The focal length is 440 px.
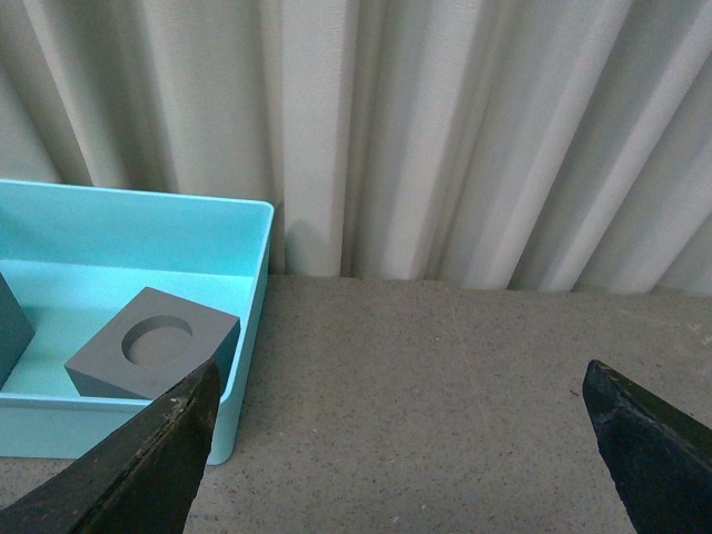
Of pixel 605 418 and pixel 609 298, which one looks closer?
pixel 605 418

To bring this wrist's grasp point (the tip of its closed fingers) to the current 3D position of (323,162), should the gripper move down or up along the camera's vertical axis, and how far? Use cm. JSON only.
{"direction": "up", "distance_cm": 13.2}

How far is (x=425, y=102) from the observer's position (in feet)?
1.380

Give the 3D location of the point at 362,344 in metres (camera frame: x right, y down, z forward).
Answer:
(0.005, 0.075, 0.463)

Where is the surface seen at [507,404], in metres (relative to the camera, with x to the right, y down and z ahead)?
(0.145, 0.127, 0.424)

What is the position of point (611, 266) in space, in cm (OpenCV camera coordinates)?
(33.9, -0.8, 58.7)

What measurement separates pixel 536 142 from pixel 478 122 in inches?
2.59

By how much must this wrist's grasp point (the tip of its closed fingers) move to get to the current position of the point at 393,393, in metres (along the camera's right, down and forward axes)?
(0.026, 0.092, 0.319)

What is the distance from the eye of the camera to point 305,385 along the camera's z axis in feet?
1.362

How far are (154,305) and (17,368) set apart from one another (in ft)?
0.502

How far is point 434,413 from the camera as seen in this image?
40.7 cm

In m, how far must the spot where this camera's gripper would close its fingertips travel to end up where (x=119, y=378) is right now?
0.276

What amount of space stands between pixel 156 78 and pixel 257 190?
0.146m

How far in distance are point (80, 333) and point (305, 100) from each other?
0.312 metres

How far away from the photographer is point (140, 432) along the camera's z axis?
0.243 ft

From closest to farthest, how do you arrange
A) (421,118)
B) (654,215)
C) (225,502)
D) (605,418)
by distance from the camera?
1. (605,418)
2. (225,502)
3. (421,118)
4. (654,215)

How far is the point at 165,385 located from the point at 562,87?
0.422 metres

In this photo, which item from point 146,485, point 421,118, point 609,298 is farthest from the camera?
point 609,298

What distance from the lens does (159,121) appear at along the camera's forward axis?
437 mm

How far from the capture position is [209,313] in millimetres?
363

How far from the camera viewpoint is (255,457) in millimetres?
357

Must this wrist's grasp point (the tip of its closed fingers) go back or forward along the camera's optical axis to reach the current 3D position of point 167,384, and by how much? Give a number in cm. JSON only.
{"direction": "forward", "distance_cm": 20.8}

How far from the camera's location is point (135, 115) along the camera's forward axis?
45.1cm

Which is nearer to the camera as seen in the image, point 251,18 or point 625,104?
point 251,18

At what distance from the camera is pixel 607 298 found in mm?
570

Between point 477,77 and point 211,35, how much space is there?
9.79 inches

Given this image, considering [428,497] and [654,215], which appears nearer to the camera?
[428,497]
